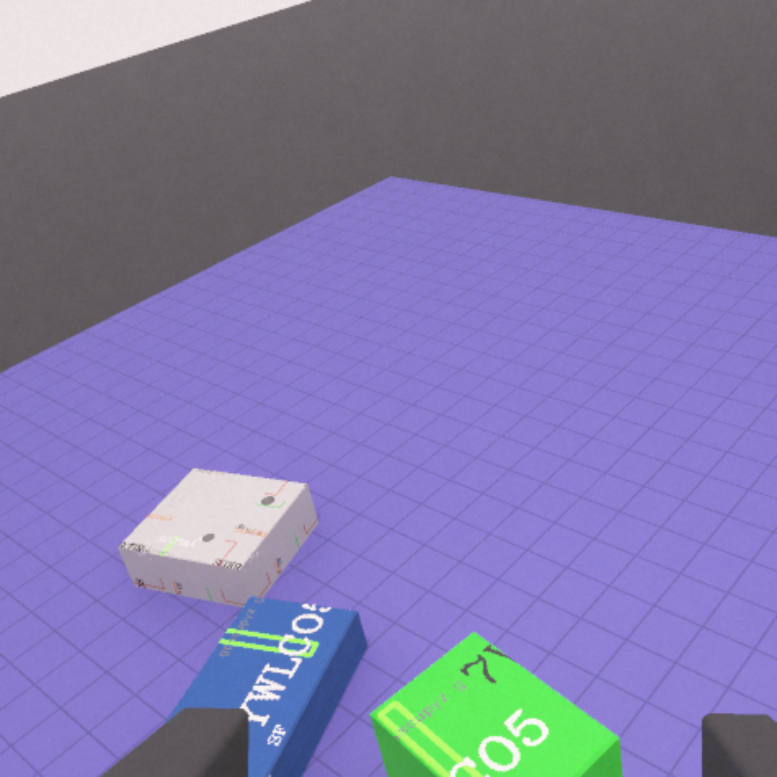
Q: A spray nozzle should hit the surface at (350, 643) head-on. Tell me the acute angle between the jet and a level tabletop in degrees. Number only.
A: 1
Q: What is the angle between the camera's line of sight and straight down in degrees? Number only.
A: 59
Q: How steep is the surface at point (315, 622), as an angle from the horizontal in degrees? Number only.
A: 0
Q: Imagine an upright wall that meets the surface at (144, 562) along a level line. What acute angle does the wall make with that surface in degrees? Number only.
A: 0
